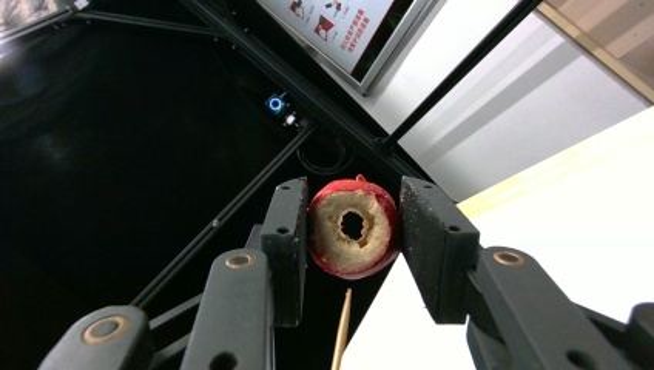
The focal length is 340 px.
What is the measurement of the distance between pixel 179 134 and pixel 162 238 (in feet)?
1.414

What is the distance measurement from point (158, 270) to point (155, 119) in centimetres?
60.8

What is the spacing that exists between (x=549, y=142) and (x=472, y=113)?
32.6cm

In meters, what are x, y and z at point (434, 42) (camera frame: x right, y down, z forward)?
(0.458, -0.605, 1.420)

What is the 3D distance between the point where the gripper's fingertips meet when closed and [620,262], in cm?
22.3

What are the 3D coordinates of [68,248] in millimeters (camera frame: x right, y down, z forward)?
(-873, 218, 1126)

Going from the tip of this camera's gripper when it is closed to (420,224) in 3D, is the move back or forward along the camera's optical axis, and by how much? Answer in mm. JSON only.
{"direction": "back", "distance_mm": 23}

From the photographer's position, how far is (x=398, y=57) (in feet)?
5.105

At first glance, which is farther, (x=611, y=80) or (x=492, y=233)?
(x=611, y=80)

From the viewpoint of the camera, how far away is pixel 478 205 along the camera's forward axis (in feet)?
1.684

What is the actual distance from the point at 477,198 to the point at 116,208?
121.4 cm

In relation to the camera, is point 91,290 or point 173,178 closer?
point 91,290

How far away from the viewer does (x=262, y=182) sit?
4.698 feet

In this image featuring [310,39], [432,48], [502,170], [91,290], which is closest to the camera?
[91,290]

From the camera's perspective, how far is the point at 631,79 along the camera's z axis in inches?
43.85

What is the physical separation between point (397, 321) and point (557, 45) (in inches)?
48.31

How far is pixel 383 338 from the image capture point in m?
0.436

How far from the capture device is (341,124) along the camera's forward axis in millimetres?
1548

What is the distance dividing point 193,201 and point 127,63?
25.88 inches

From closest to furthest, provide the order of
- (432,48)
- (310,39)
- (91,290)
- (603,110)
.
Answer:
(91,290) < (603,110) < (432,48) < (310,39)

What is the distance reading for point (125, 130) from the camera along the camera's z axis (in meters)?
1.311

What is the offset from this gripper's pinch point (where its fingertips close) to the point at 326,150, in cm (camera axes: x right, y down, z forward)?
(-1.0, -17.4, 153.2)

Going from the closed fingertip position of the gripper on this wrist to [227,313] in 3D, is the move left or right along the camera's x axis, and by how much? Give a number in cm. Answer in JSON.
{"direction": "left", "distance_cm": 2.5}

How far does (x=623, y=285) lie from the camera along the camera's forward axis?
210 mm

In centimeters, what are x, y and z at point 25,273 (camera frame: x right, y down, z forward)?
(-96.4, 28.6, 106.7)

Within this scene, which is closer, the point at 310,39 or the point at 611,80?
the point at 611,80

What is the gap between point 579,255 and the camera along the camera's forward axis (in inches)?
10.10
